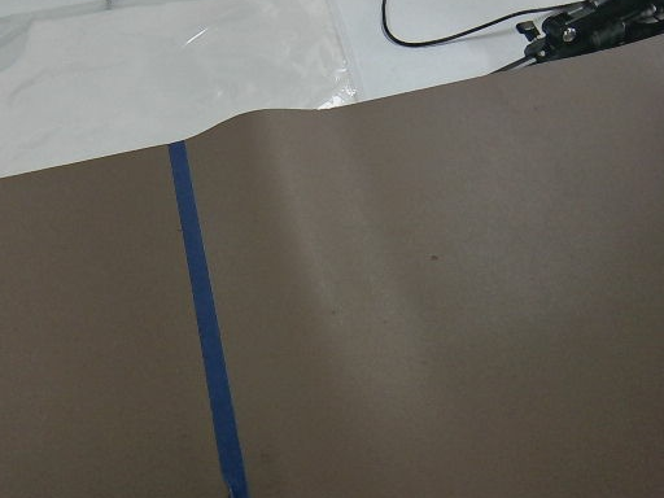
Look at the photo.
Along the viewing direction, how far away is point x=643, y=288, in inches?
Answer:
approx. 12.0 inches
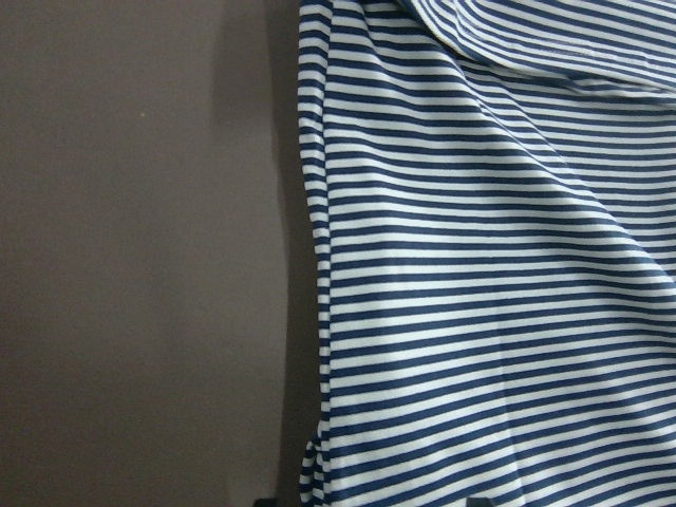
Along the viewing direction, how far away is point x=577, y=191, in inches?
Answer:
approx. 9.0 inches
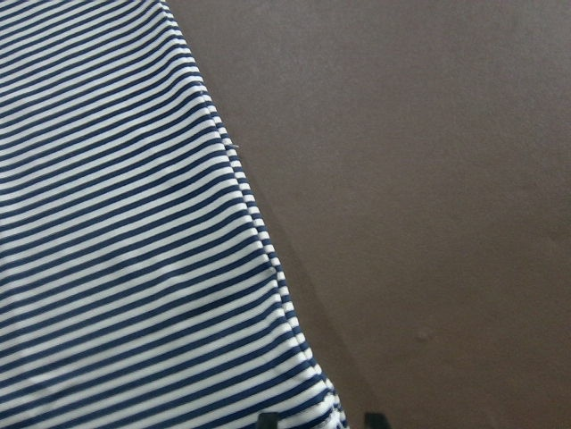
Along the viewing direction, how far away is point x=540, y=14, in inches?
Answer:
approx. 7.7 inches
